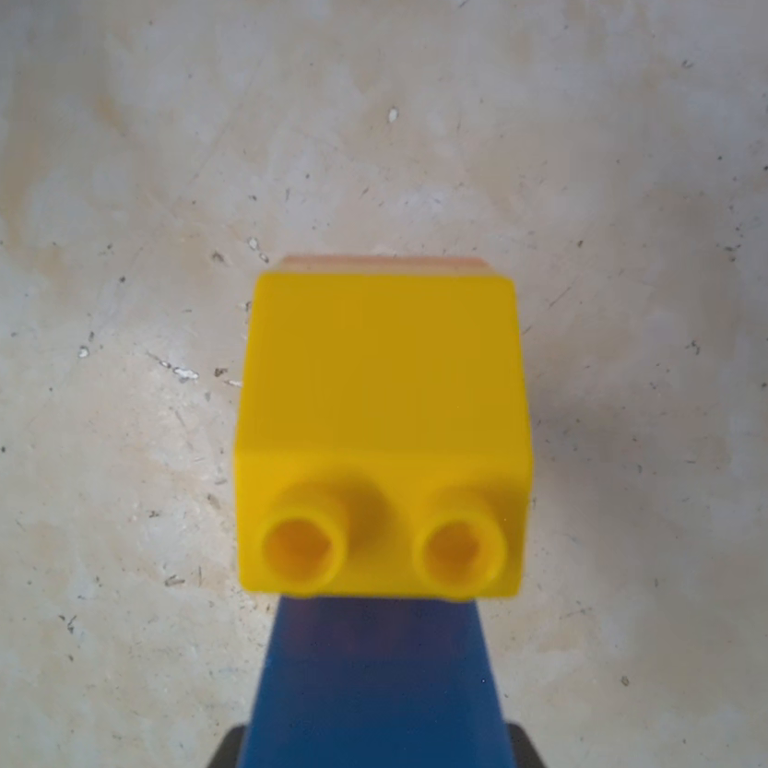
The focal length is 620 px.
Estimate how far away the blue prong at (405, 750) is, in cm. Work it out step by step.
True size ≈ 3.3 cm
Opposite edges: (240, 750), (513, 750)
Size in pixels = 513 − 240 = 273 px
Depth = focal length × true size / size in pixels = 620 × 3.3 / 273 = 7.5 cm
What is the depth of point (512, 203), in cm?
20.5
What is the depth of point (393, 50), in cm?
20.7
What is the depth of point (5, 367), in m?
0.25
